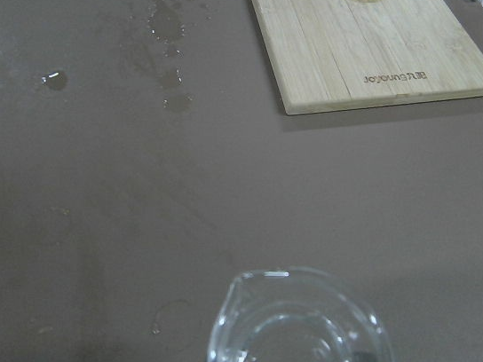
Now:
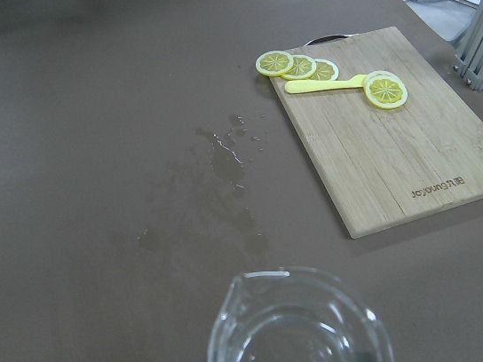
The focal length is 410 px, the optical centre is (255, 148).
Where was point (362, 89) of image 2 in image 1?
out of view
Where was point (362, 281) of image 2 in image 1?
[287, 156]
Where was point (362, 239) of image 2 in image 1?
[298, 116]
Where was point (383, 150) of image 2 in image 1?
[344, 34]
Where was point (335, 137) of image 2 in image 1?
[293, 14]
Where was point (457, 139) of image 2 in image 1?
[430, 37]
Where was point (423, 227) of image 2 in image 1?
[369, 116]
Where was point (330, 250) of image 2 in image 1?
[259, 121]
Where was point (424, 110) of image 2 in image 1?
[401, 5]
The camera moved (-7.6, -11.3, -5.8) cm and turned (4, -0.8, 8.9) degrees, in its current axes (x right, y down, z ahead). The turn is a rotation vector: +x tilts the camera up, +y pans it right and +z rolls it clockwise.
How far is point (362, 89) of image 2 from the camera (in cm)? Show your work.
Same point in image 1: out of view, so can't triangulate
Depth: about 59.7 cm
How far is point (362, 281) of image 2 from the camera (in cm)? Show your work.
Same point in image 1: (287, 156)
Lens distortion: small
Without the rotation = (287, 156) rotated by (-4, 0.8, -8.9) degrees = (296, 179)
Shift in y = 179 - 281 = -102 px
Pixels from centre = 179 - 148 = 31 px
Depth = (focal length * move down - pixels from centre * move ahead) / shift = (410 * (-11.3) - 31 * (-5.8)) / (-102) = (-4633 - (-179.8)) / (-102) = -4453.2 / (-102) = 43.7 cm
